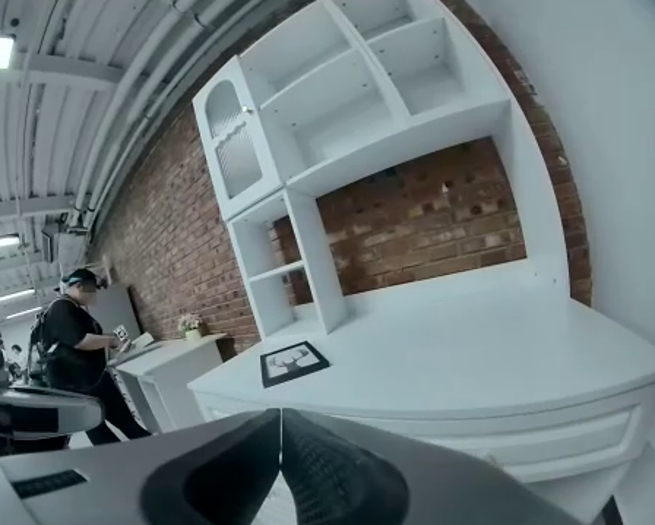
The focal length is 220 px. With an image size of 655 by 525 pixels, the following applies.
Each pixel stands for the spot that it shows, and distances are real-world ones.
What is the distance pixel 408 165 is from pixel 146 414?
2.323 meters

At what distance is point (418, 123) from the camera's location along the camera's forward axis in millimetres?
543

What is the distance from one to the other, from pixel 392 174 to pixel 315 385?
0.818 metres

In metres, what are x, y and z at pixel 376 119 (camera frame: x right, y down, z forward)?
(0.198, -0.544, 0.802)

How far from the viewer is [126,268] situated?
1.880 metres

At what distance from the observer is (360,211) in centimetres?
94.0

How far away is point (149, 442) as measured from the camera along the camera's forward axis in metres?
0.043

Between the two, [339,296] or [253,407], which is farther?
[339,296]

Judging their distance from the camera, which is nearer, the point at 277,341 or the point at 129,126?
the point at 277,341

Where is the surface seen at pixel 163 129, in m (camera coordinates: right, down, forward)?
(-1.264, -1.161, 1.409)

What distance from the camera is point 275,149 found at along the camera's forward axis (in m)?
0.726

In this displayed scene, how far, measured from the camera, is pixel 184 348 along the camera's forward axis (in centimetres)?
108.4

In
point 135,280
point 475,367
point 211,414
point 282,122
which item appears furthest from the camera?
point 135,280

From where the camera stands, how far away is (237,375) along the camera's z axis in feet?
1.652

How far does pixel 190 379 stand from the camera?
96.1cm

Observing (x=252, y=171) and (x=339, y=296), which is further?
(x=339, y=296)

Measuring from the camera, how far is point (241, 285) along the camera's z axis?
1214 mm

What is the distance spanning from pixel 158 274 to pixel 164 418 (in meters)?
1.217

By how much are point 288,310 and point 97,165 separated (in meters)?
2.249

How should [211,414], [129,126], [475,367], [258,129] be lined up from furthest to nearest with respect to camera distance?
[129,126], [258,129], [211,414], [475,367]

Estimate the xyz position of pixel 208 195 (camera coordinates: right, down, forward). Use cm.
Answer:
(-72.6, -44.8, 125.8)

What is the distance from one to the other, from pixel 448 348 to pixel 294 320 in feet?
2.310

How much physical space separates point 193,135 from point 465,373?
1.810 metres
